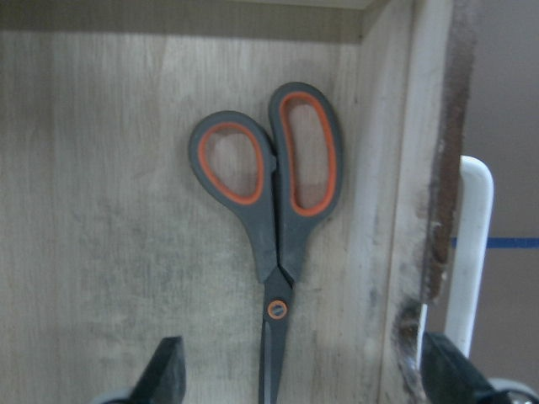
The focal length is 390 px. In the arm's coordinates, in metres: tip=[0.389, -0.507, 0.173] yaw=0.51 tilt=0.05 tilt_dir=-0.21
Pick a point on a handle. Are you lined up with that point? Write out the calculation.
Handle: pixel (298, 219)
Spot straight below the gripper: (289, 294)
Error right in the picture ≈ 0.006 m
Error up in the picture ≈ 0.043 m
Picture right, in the arm's axes = (cos(yaw), sin(yaw)) = (cos(0.51), sin(0.51)) = (0.873, 0.488)
Picture up, in the arm's axes = (-sin(yaw), cos(yaw)) = (-0.488, 0.873)
Move = error right × picture right + error up × picture up = 0.006 × (0.873, 0.488) + 0.043 × (-0.488, 0.873) = (-0.016, 0.040) m
New position = tip + move = (0.389, -0.507) + (-0.016, 0.040) = (0.373, -0.467) m
Distance to move = √((-0.016)² + 0.040²) = 0.043 m
Lined up (within 0.02 m)? 0.043 ≥ 0.02, so no
